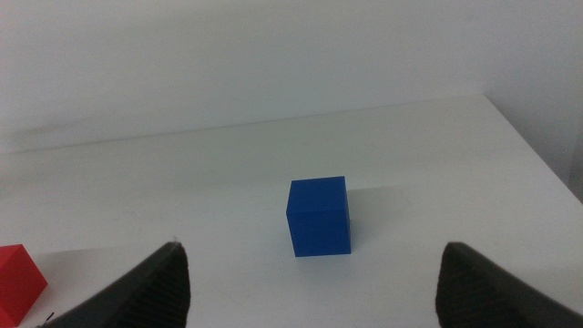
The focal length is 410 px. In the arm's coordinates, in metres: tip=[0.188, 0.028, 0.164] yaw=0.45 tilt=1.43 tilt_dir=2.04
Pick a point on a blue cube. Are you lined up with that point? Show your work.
Blue cube: pixel (318, 216)
Spot straight below the gripper: below the picture
Error right in the picture ≈ -0.001 m
Error up in the picture ≈ 0.185 m
Picture right, in the arm's axes = (cos(yaw), sin(yaw)) = (cos(0.45), sin(0.45)) = (0.900, 0.435)
Picture up, in the arm's axes = (-sin(yaw), cos(yaw)) = (-0.435, 0.900)
Move = error right × picture right + error up × picture up = -0.001 × (0.900, 0.435) + 0.185 × (-0.435, 0.900) = (-0.081, 0.166) m
Target = tip + move = (0.188, 0.028) + (-0.081, 0.166) = (0.107, 0.194) m
Length of the move = √((-0.081)² + 0.166²) = 0.185 m
Lined up (within 0.02 m)? 0.185 ≥ 0.02, so no
